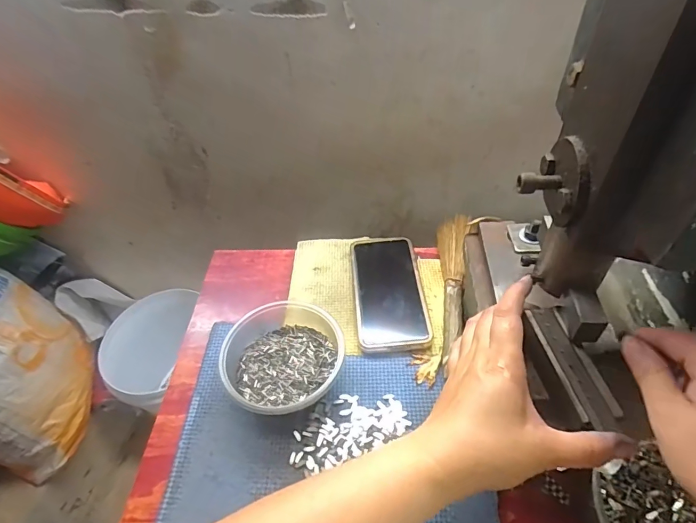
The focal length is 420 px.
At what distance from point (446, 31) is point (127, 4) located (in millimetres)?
417

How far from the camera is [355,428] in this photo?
0.379m

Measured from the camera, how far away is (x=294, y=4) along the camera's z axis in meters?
0.510

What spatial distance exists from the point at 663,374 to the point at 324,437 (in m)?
0.261

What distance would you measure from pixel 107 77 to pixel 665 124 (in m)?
1.155

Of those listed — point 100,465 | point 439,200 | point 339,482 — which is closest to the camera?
point 339,482

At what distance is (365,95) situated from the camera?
57.8 centimetres

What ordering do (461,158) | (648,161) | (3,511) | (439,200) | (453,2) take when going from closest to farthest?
(648,161)
(453,2)
(461,158)
(439,200)
(3,511)

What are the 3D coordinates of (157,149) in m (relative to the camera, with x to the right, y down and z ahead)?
(-0.325, -0.192, 0.720)

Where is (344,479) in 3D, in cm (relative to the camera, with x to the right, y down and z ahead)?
(-0.2, 13.3, 25.8)

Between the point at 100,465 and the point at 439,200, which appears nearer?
the point at 439,200

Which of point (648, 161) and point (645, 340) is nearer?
point (648, 161)

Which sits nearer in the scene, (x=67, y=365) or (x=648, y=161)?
(x=648, y=161)

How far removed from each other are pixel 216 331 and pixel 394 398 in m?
0.212

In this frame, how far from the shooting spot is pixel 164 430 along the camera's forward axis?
406 mm

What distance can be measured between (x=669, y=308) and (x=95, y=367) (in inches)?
42.57

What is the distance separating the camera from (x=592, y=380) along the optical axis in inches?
11.34

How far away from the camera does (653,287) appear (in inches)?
13.82

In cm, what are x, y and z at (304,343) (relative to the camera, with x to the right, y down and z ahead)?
(-4.4, 8.3, 42.5)

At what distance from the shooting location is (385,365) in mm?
424

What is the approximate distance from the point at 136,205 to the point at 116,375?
1.809 ft

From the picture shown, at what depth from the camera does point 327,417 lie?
0.391 meters

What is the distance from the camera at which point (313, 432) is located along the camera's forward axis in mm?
383
